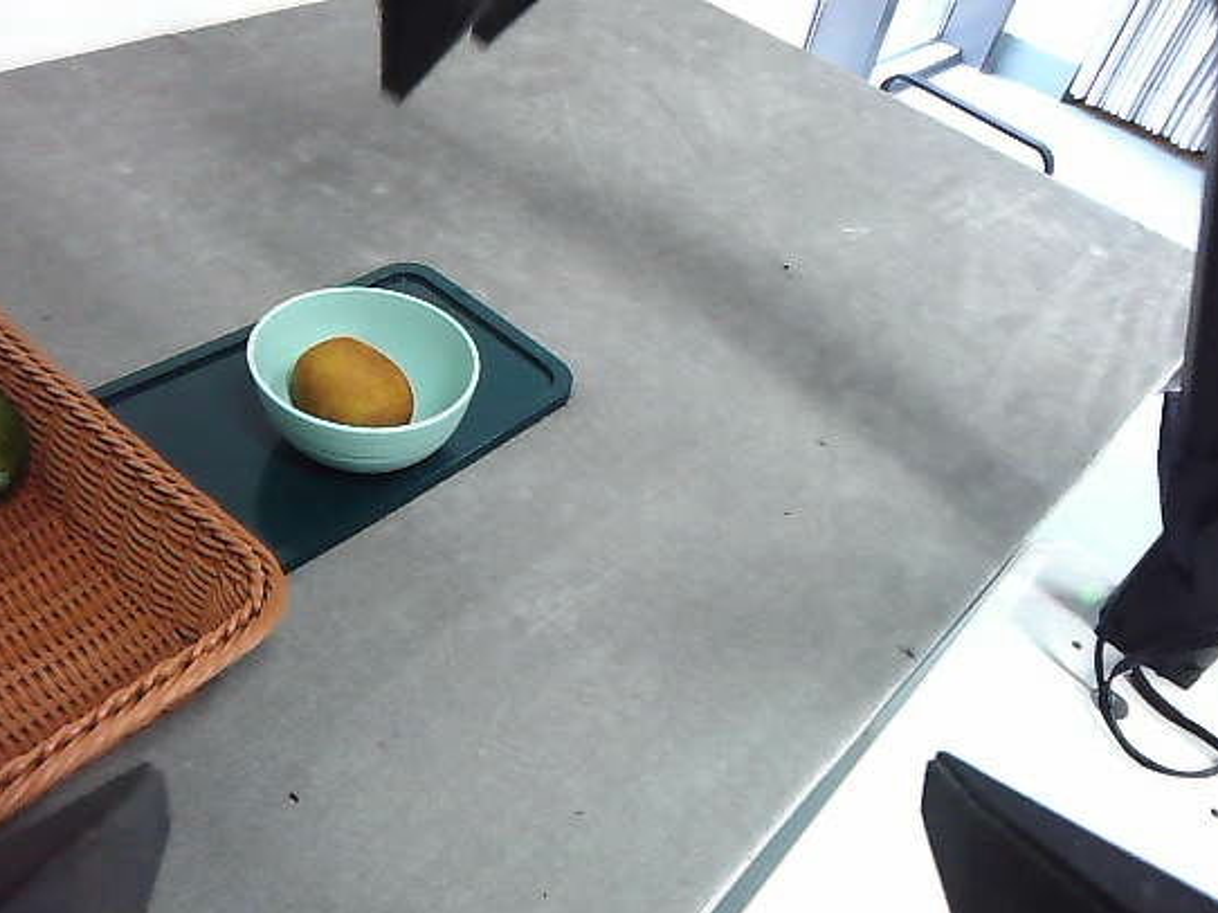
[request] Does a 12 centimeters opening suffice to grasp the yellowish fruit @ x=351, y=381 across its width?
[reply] yes
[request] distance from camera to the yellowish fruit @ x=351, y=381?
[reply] 535 millimeters
